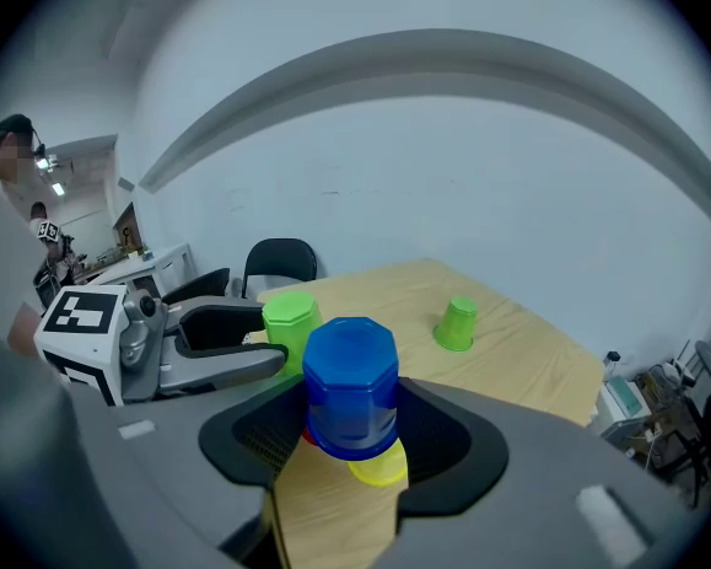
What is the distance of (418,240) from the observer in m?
0.66

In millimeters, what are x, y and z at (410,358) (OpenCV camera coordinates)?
(88, 117, 276)

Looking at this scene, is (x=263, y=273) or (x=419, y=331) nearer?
(x=419, y=331)

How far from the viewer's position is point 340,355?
8.4 cm

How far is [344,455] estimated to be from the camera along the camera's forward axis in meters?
0.08

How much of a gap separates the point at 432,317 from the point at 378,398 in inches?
12.62

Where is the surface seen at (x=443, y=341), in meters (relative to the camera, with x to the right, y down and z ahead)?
(0.149, 0.095, 0.288)

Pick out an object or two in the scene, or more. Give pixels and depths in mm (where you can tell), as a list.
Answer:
- blue cup [351,386]: 71 mm
- yellow cup [380,470]

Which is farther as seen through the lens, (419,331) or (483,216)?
(483,216)

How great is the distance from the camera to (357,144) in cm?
58.5

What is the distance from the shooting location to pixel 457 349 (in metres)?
0.28

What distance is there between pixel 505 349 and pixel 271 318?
0.37 metres

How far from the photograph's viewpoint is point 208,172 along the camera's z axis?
0.89m

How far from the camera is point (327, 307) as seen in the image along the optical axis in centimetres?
40.9

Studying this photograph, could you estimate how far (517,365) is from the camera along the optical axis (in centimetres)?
23.4

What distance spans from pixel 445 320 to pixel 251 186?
103.5 cm

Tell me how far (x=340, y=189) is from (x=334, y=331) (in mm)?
708

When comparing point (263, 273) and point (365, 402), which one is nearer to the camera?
point (365, 402)
